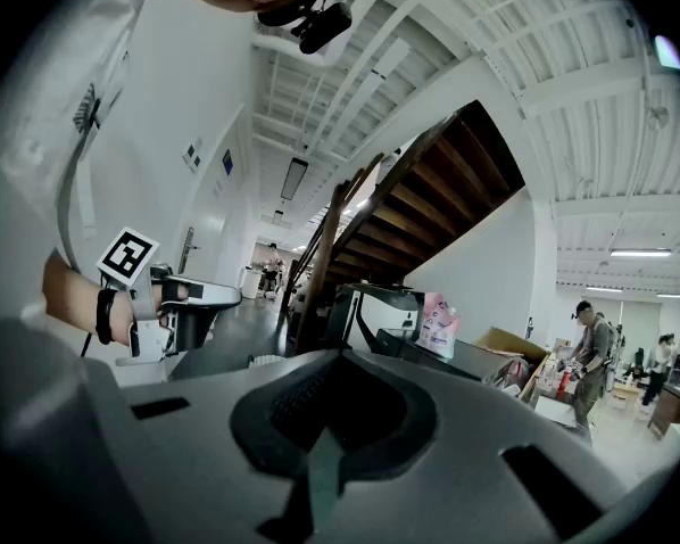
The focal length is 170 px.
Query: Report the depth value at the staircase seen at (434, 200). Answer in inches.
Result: Estimated at 61.2 in.
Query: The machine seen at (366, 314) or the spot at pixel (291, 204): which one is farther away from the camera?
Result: the spot at pixel (291, 204)
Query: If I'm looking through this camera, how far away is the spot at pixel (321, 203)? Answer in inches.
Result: Depth: 123.1 in.
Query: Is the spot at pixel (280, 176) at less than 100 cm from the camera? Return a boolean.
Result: false
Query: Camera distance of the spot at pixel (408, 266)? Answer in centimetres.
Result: It's roughly 238.2 cm from the lens.
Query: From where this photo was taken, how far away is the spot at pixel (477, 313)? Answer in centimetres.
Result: I'd estimate 156.1 cm.
